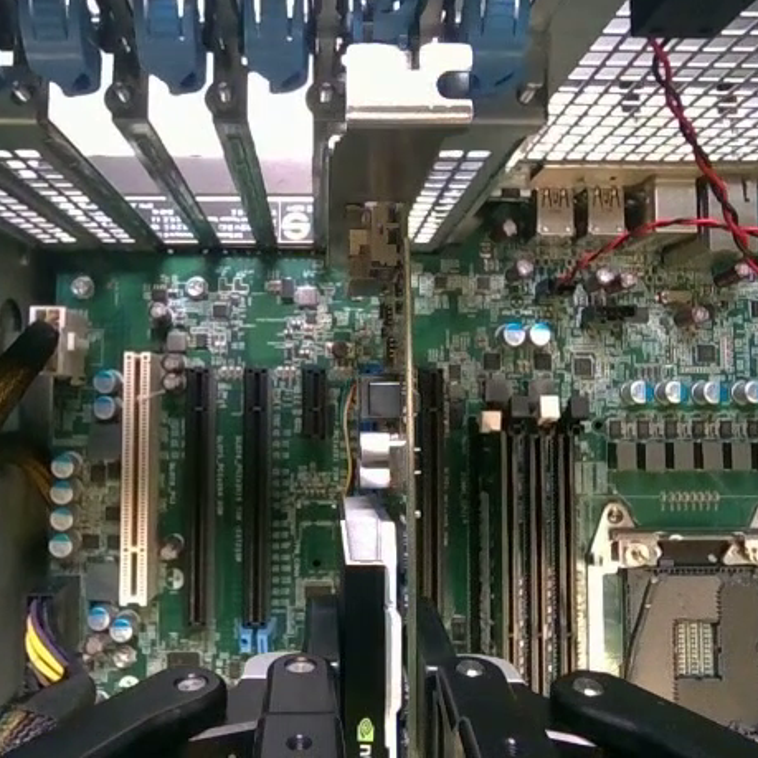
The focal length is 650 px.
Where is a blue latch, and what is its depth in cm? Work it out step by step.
Pixel: (174, 32)
Edges: (138, 33), (200, 25)
Size in the image = √((200 - 138)² + (33 - 25)²) = 63 px
Physical size ≈ 1.1 cm
Depth = focal length · physical size / size in the image = 650 · 1.1 / 63 = 11.3 cm
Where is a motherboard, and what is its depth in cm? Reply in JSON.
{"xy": [255, 312], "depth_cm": 23.9}
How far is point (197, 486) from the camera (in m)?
0.232
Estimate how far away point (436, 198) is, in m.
0.180
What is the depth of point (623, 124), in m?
0.177
